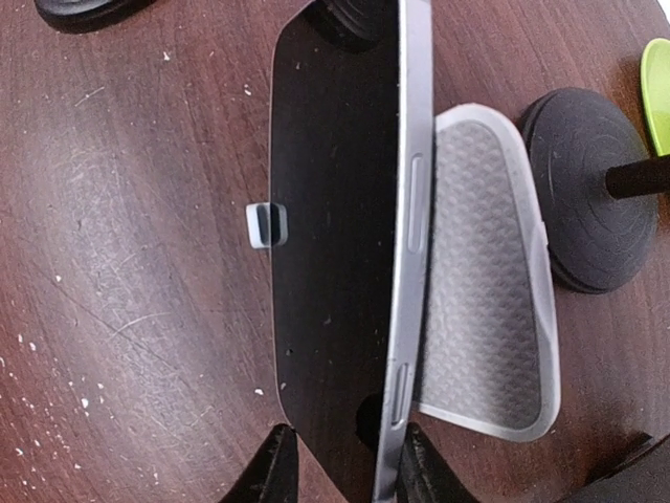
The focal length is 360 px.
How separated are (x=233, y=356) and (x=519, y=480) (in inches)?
6.79

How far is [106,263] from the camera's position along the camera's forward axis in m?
0.14

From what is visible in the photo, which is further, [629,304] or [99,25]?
[629,304]

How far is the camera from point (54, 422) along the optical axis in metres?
0.13

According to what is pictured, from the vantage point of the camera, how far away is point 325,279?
0.09 metres

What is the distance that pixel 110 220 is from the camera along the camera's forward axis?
135 millimetres

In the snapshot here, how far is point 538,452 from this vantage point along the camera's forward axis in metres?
0.16

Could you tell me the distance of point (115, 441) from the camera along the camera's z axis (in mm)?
132

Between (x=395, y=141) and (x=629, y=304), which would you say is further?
(x=629, y=304)

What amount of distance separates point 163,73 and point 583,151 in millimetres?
205

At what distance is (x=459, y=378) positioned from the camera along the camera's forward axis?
0.223ft

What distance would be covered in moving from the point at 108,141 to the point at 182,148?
40 mm

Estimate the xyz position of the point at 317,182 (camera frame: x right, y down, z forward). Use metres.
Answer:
(-0.006, -0.017, 0.089)

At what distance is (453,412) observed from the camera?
0.07 meters

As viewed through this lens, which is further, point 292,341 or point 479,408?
point 292,341

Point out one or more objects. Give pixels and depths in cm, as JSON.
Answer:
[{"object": "dark brown wood-grain table", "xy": [126, 210], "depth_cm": 13.6}, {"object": "white plastic phone stand", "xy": [487, 272], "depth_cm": 5.9}, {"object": "slim phone", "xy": [335, 241], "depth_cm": 8.4}]

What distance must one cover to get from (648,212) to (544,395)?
17.5cm

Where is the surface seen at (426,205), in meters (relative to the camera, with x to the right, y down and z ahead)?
(0.016, -0.008, 0.063)
